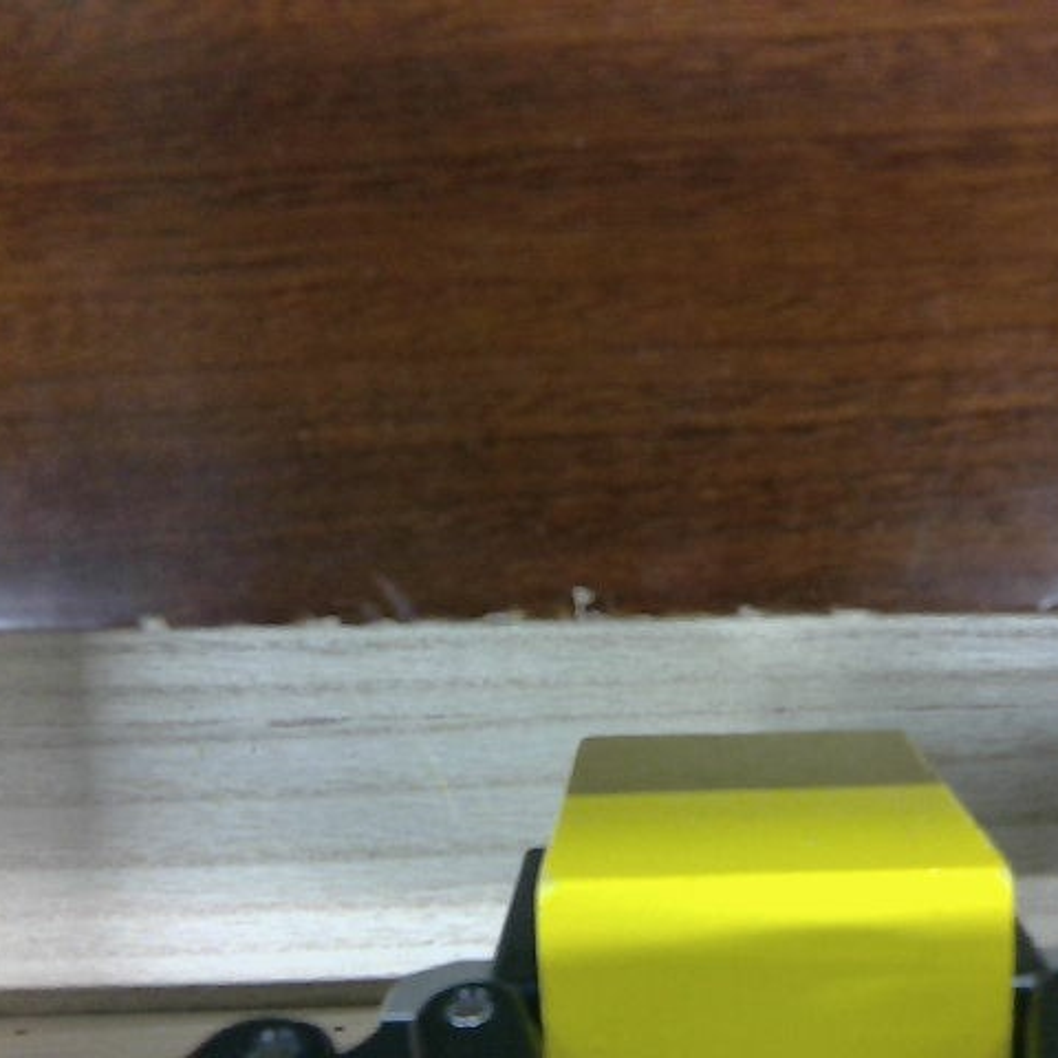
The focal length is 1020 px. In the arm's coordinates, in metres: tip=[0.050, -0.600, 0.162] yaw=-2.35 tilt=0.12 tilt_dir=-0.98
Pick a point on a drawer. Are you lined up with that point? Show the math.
Drawer: at (287, 794)
Spot straight below the gripper: (744, 899)
Gap right in the picture ≈ -0.087 m
Gap up in the picture ≈ 0.007 m
Picture right, in the arm's axes = (cos(yaw), sin(yaw)) = (cos(-2.35), sin(-2.35)) = (-0.703, -0.711)
Picture up, in the arm's axes = (-sin(yaw), cos(yaw)) = (0.711, -0.703)
Move = gap right × picture right + gap up × picture up = -0.087 × (-0.703, -0.711) + 0.007 × (0.711, -0.703) = (0.066, 0.057) m
Target = tip + move = (0.050, -0.600) + (0.066, 0.057) = (0.116, -0.543) m
Length of the move = √(0.066² + 0.057²) = 0.087 m
Lined up (within 0.02 m)? 0.087 ≥ 0.02, so no
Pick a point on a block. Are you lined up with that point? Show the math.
Block: at (770, 904)
Spot straight below the gripper: (744, 899)
Gap right in the picture ≈ -0.001 m
Gap up in the picture ≈ 0.017 m
Picture right, in the arm's axes = (cos(yaw), sin(yaw)) = (cos(-2.35), sin(-2.35)) = (-0.703, -0.711)
Picture up, in the arm's axes = (-sin(yaw), cos(yaw)) = (0.711, -0.703)
Move = gap right × picture right + gap up × picture up = -0.001 × (-0.703, -0.711) + 0.017 × (0.711, -0.703) = (0.013, -0.011) m
Target = tip + move = (0.050, -0.600) + (0.013, -0.011) = (0.063, -0.611) m
Length of the move = √(0.013² + (-0.011)²) = 0.017 m
Lined up (within 0.02 m)? 0.017 < 0.02, so yes
